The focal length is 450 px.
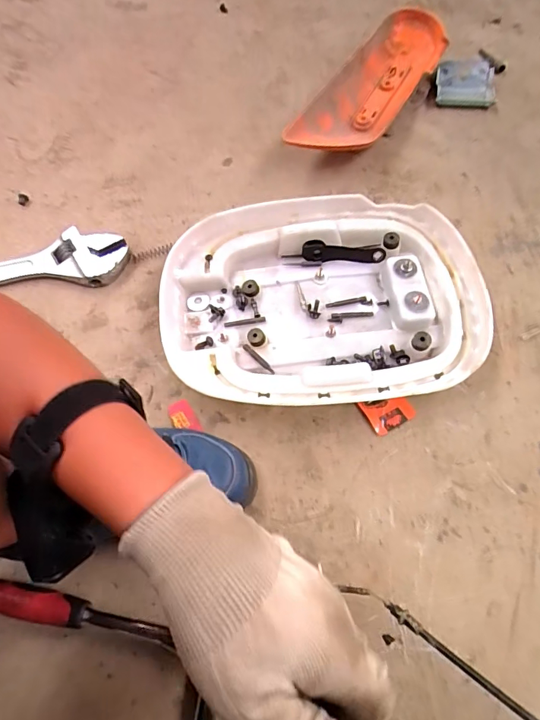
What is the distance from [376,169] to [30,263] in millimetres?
511

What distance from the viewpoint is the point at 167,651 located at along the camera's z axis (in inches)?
15.96

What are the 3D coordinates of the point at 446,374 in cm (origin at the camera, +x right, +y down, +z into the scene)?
(19.0, 1.6, 48.7)

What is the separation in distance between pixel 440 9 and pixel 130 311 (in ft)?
2.958

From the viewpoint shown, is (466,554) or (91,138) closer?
(466,554)

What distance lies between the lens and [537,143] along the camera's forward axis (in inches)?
27.09

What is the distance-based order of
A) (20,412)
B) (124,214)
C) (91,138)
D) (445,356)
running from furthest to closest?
1. (91,138)
2. (124,214)
3. (445,356)
4. (20,412)

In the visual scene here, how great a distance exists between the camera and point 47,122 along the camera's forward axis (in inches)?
27.97

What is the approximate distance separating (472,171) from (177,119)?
0.471m

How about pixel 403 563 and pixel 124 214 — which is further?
pixel 124 214

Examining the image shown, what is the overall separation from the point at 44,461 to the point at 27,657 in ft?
1.013

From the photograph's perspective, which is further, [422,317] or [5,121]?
[5,121]

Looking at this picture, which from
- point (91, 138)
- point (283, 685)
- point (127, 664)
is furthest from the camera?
point (91, 138)

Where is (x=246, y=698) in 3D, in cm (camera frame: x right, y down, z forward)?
(-0.9, 13.6, 18.3)

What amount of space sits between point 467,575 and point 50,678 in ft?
1.298

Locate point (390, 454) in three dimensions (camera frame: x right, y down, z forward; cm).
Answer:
(12.7, 10.0, 47.7)

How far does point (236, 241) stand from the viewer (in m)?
0.570

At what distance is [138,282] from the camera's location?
23.01 inches

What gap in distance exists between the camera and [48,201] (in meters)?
0.648

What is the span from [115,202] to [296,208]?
0.267 metres

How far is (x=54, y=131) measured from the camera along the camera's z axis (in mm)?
702

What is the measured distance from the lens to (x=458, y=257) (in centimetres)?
55.1

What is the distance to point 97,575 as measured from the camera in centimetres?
44.1
